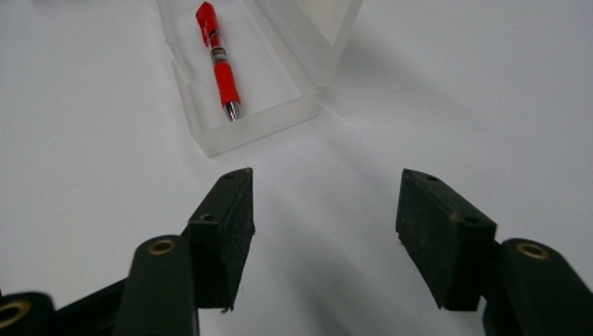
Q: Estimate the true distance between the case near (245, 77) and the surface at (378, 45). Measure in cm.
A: approximately 9.4 centimeters
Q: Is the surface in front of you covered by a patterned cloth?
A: No, it's plain and whitish.
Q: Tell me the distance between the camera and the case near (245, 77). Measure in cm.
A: approximately 20.6 centimeters
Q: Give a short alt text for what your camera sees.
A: Red pen in a translucent box before open gripper jaws
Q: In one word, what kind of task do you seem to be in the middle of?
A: Pick-and-place
